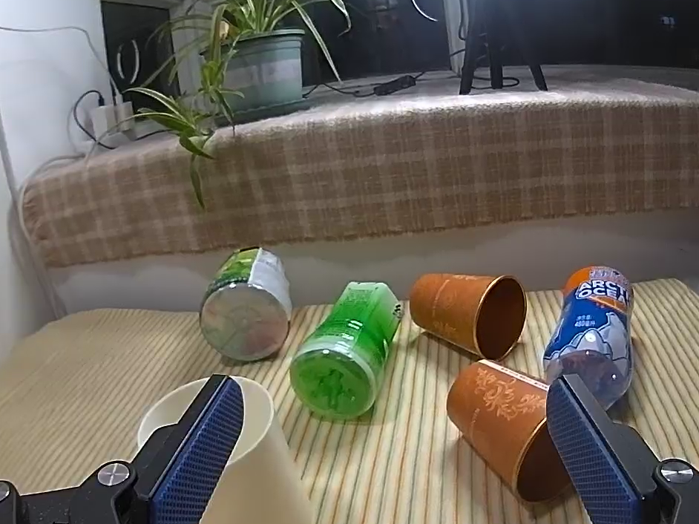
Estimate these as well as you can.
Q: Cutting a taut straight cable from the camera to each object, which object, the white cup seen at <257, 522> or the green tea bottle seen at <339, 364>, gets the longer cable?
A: The green tea bottle.
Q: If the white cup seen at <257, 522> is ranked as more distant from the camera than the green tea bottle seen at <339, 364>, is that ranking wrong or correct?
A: Wrong.
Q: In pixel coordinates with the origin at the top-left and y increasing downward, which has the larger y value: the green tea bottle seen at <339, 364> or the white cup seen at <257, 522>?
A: The white cup.
